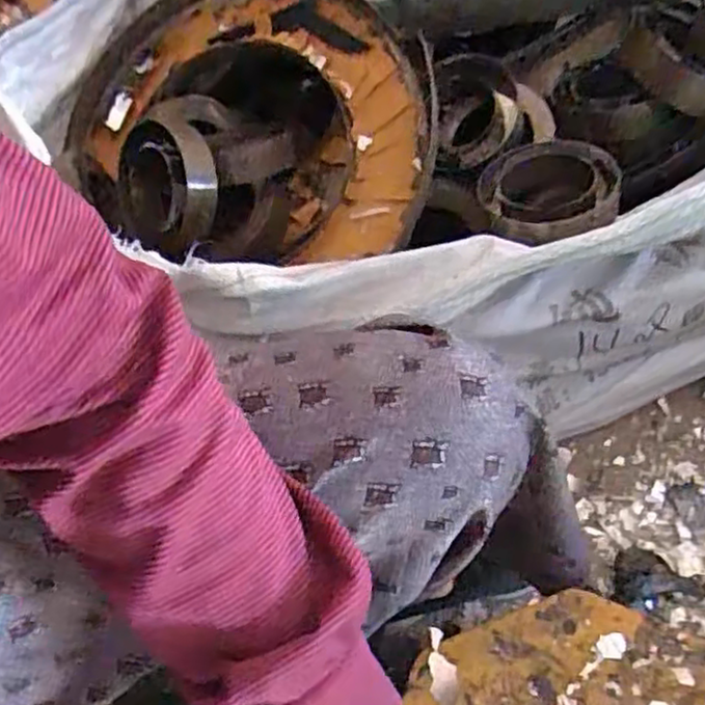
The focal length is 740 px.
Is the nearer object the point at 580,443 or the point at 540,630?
the point at 540,630

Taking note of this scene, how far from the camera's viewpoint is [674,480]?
2.798ft

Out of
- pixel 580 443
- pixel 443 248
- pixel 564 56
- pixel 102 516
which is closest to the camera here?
pixel 102 516

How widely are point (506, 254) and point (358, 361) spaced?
27.4 centimetres

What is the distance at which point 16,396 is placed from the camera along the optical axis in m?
0.25

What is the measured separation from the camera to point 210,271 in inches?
21.74

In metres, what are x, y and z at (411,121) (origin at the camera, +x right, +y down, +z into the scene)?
(0.056, -0.212, 0.716)

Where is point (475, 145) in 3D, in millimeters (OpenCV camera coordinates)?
(116, -192, 718)

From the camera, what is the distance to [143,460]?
271mm

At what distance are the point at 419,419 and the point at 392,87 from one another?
1.564 feet

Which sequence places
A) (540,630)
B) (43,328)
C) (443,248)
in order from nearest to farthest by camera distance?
(43,328), (540,630), (443,248)

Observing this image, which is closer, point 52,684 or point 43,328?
point 43,328

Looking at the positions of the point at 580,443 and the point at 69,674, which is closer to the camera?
the point at 69,674

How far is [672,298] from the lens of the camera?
0.70m

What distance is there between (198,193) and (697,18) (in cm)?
48.0

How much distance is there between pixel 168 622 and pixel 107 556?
0.04 metres

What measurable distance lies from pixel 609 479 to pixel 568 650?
40.6cm

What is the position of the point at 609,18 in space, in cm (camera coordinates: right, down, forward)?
(25.2, -32.4, 75.6)

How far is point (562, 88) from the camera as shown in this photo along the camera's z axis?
30.65 inches

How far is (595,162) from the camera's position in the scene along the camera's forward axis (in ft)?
2.18

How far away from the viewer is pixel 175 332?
11.30 inches

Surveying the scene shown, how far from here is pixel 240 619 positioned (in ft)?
0.93

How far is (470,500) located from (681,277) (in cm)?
46.7
